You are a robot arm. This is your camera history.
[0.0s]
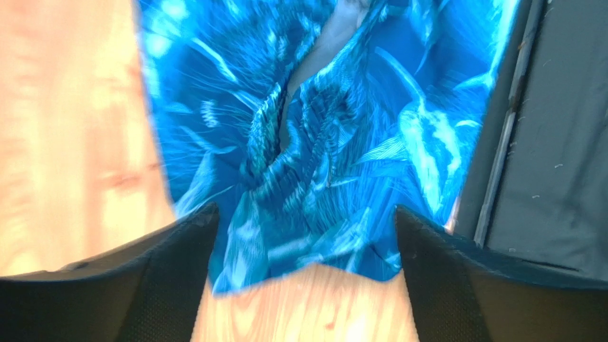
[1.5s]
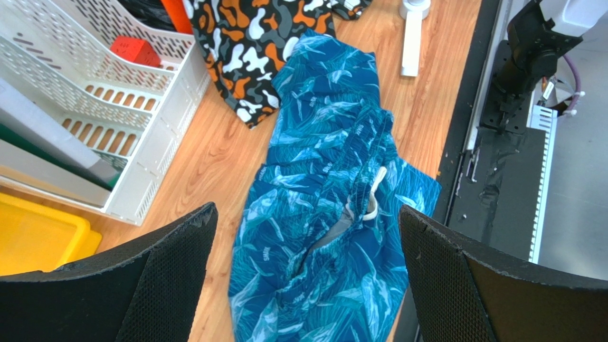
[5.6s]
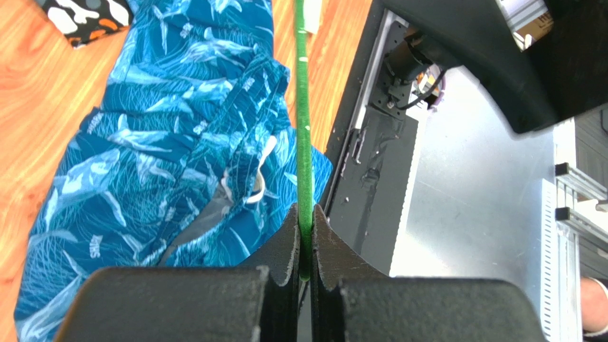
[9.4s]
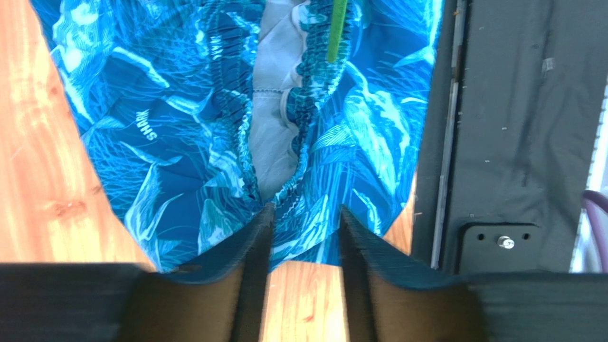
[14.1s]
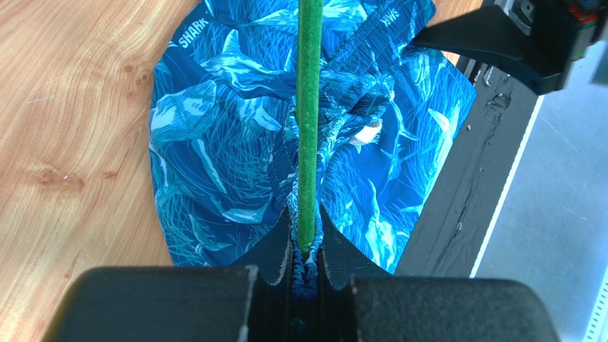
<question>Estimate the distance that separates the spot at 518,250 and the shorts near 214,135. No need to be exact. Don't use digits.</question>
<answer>seventeen inches</answer>
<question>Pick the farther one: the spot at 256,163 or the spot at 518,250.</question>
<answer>the spot at 518,250</answer>
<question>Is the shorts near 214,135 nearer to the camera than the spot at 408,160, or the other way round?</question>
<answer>the shorts near 214,135</answer>
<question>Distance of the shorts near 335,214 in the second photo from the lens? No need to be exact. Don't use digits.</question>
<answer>eighteen inches</answer>
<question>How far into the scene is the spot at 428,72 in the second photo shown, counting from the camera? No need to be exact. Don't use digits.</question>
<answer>twenty-three inches</answer>
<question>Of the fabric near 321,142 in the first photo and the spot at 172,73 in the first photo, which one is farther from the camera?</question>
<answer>the spot at 172,73 in the first photo</answer>
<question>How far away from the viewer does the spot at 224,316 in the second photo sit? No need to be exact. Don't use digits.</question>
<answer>seventeen inches</answer>
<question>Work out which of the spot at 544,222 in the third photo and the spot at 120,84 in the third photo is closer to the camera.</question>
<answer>the spot at 120,84 in the third photo</answer>
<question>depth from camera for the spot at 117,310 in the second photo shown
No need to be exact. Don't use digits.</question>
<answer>three inches</answer>
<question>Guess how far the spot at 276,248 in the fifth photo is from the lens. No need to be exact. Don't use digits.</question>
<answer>four inches</answer>
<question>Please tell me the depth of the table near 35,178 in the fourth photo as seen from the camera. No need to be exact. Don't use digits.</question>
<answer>nine inches</answer>
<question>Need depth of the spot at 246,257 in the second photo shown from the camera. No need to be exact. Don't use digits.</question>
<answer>eighteen inches</answer>
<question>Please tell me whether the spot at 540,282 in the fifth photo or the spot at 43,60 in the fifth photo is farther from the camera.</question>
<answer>the spot at 540,282 in the fifth photo</answer>
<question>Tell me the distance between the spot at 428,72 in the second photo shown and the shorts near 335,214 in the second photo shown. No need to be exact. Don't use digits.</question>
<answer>thirteen inches</answer>
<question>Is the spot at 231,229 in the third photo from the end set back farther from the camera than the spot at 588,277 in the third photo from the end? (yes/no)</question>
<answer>no</answer>
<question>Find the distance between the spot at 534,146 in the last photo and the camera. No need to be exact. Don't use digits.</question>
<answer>seventeen inches</answer>
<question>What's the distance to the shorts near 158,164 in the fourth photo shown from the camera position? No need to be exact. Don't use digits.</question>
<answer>nine inches</answer>
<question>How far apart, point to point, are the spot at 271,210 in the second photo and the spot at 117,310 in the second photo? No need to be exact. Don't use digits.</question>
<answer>sixteen inches</answer>
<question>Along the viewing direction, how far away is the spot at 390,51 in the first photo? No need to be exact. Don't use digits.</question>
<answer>nine inches</answer>
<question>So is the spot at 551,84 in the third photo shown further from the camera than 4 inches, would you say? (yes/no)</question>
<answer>yes</answer>
